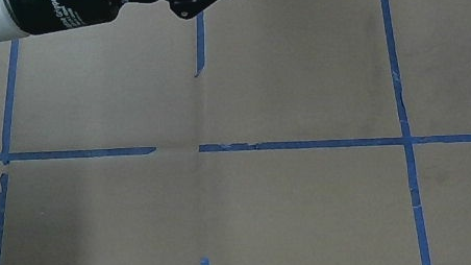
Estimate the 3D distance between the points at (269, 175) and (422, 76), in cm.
23.5
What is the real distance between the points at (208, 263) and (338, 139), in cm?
21.8
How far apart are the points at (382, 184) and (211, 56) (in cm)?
27.0
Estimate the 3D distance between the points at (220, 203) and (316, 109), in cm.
17.2
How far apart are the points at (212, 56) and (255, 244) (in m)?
0.258
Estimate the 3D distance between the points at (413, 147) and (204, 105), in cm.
25.6
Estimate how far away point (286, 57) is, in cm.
93.4
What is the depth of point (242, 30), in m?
0.950
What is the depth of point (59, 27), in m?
0.472
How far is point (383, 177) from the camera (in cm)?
85.9
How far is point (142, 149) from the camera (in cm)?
89.4
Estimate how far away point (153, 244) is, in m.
0.836
